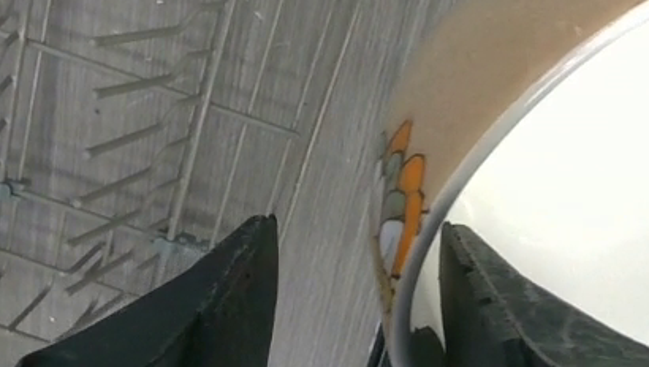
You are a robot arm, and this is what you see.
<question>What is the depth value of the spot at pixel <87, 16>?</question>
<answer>396 mm</answer>
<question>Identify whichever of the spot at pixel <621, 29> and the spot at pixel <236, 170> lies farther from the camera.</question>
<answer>the spot at pixel <236, 170></answer>
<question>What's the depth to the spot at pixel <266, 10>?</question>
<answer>381 mm</answer>
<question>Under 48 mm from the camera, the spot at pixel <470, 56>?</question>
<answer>no</answer>
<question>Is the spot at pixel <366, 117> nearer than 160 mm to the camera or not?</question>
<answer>no</answer>
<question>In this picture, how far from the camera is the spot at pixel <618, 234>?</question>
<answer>170 mm</answer>
